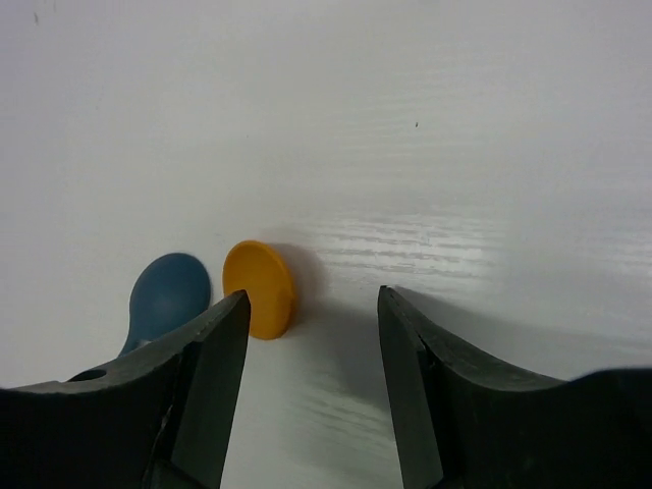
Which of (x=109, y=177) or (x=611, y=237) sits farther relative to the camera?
(x=109, y=177)

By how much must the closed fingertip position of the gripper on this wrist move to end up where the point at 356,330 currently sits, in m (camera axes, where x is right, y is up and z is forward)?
(0.016, -0.013, 0.005)

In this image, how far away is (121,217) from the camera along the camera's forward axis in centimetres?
21.6

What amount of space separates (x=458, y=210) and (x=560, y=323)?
48 mm

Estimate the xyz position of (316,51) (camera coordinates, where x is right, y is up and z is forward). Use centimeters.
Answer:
(-0.5, 8.3, 16.9)

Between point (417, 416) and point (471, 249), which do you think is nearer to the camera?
point (417, 416)

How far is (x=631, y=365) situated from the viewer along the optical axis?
11.7 cm

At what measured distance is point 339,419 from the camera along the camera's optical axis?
0.15 metres

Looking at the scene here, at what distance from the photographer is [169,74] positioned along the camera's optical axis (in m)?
0.21

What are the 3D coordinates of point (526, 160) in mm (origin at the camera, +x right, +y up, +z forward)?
(65, 29, 132)

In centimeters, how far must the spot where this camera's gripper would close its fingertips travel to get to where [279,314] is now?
1.7

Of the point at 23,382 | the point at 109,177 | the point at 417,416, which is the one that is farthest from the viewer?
the point at 23,382

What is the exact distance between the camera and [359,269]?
0.509 ft

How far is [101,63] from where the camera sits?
0.23 m

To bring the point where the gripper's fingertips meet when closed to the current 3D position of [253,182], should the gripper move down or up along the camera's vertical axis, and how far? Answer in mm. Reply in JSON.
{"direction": "up", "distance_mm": 48}

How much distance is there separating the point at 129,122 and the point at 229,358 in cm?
16.2

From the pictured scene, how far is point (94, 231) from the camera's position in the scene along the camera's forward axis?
226mm

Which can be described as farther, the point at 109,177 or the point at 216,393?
the point at 109,177

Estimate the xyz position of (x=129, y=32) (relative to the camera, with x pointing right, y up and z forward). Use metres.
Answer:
(-0.111, 0.121, 0.223)

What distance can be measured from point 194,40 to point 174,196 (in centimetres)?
7.9

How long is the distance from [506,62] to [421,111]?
1.26 inches

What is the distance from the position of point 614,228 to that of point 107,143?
242 mm

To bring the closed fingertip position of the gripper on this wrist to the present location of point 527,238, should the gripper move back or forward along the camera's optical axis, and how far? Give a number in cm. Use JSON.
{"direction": "back", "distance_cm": 1.9}

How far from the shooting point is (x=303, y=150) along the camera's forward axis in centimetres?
16.9

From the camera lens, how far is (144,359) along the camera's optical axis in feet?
0.28

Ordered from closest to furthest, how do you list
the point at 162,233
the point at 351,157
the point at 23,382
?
the point at 351,157, the point at 162,233, the point at 23,382
